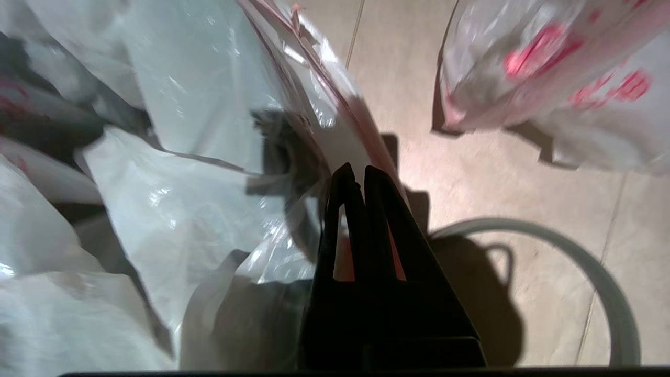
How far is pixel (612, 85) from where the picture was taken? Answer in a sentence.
The depth is 20.7 cm.
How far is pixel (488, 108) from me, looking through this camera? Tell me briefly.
Maybe 22.9 cm.
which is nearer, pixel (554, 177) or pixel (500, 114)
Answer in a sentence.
That's pixel (500, 114).
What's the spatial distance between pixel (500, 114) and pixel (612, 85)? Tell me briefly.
Looks like 7.0 cm.
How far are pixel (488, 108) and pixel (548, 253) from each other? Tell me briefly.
About 20.3 cm apart.
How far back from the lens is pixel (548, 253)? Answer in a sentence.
The camera is 34.4 cm from pixel (548, 253).
